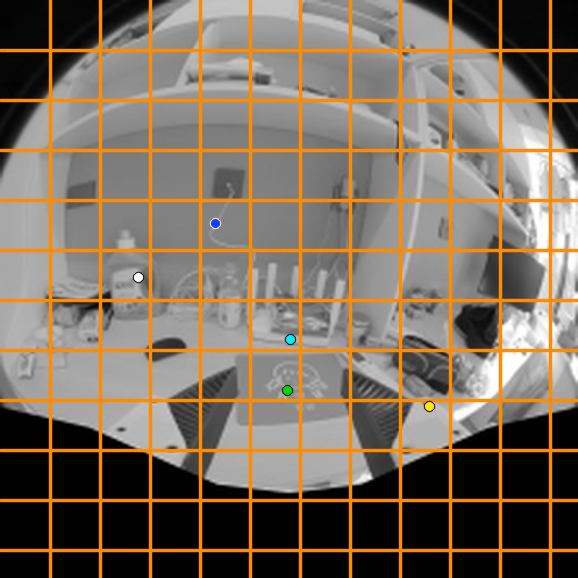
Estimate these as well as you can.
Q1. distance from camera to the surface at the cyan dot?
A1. 23.7 in

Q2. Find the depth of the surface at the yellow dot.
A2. 3.4 in

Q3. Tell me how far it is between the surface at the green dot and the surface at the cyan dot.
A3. 6.9 in

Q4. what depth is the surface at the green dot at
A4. 17.6 in

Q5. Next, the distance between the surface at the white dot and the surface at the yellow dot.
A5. 27.3 in

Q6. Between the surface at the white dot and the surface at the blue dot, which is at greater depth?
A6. the surface at the blue dot

